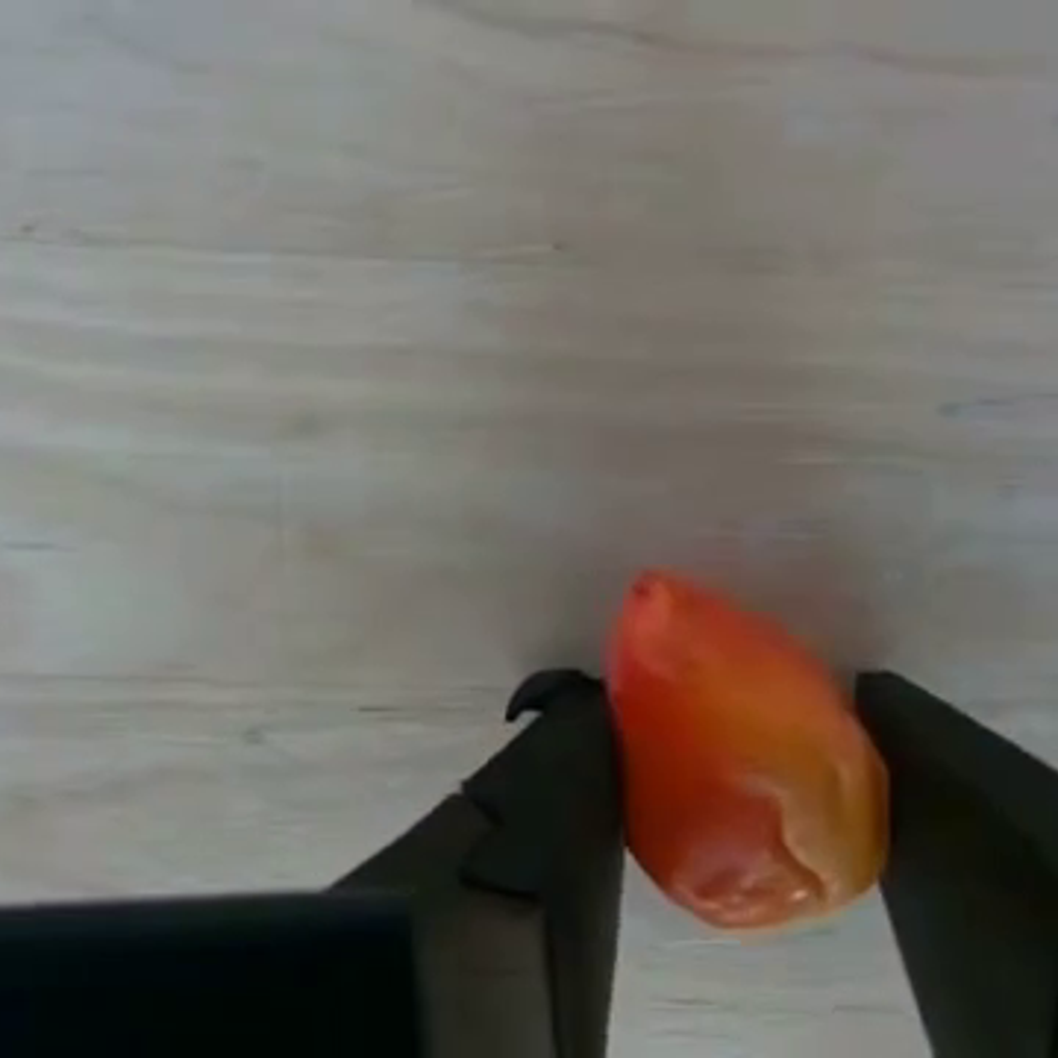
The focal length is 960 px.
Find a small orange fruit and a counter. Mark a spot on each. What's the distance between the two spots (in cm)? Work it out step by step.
Small orange fruit: at (742, 753), depth: about 8.7 cm
Counter: at (148, 351), depth: about 9.1 cm
Offset in the image plane: about 6.8 cm
Depth offset = 9.1 - 8.7 = 0.4 cm
Distance = sqrt(offset in the image plane^2 + depth offset^2) = sqrt(6.8^2 + 0.4^2) = 6.8 cm
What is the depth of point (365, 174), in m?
0.085
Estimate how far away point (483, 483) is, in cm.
9.5
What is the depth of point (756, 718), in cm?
8.8
